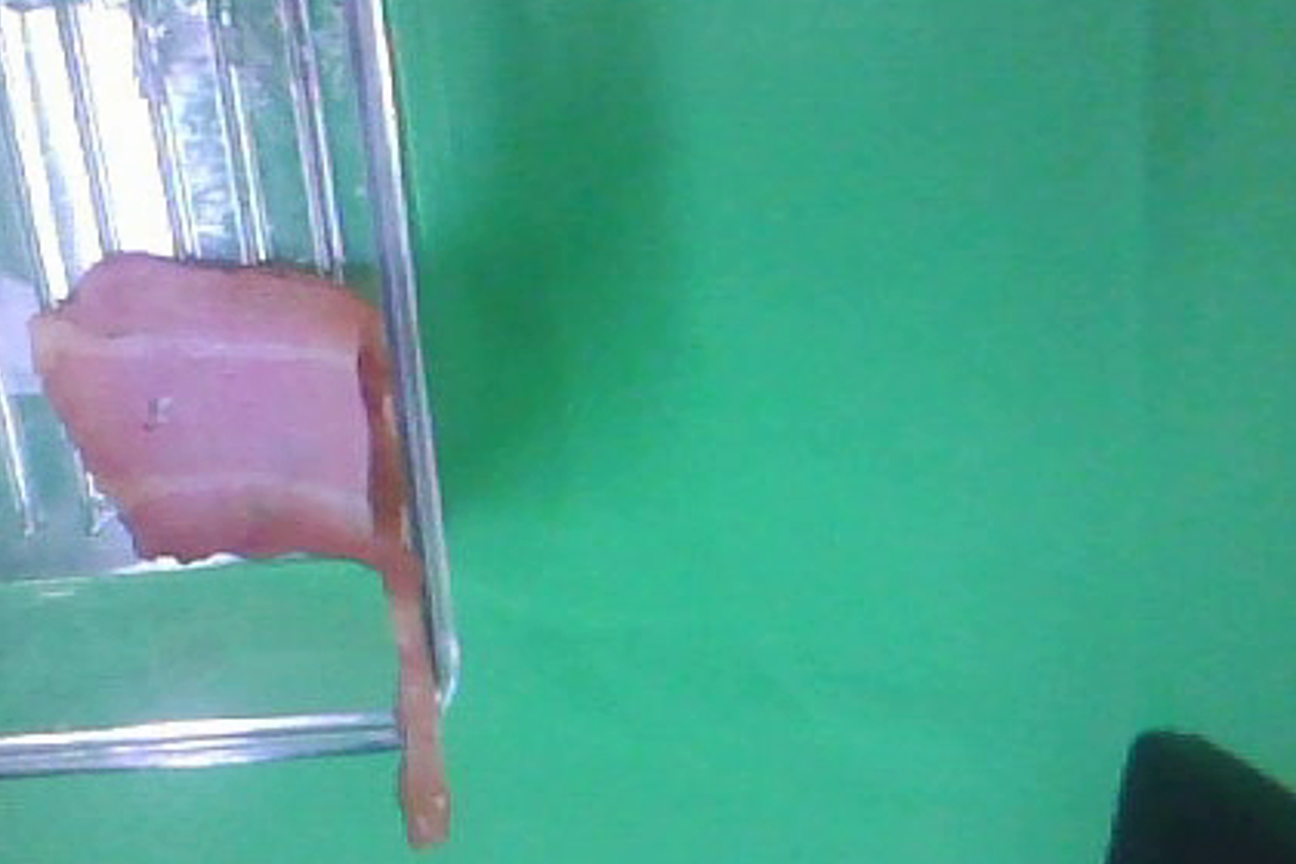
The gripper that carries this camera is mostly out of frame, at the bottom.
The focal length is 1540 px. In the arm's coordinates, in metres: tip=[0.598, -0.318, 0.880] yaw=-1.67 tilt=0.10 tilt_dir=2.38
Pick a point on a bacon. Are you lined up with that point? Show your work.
Bacon: at (217, 390)
Going straight down, the gripper lands at: (582, 263)
Error right in the image ~ -0.057 m
Error up in the image ~ -0.018 m
Image right, in the arm's axes = (cos(yaw), sin(yaw)) = (cos(-1.67), sin(-1.67)) = (-0.099, -0.995)
Image up, in the arm's axes = (-sin(yaw), cos(yaw)) = (0.995, -0.099)
Move = error right * image right + error up * image up = -0.057 * (-0.099, -0.995) + (-0.018) * (0.995, -0.099) = (-0.012, 0.058) m
New position = tip + move = (0.598, -0.318) + (-0.012, 0.058) = (0.586, -0.260) m
Length of the move = sqrt((-0.012)**2 + 0.058**2) = 0.059 m
Lined up (within 0.02 m)? 0.059 >= 0.02, so no
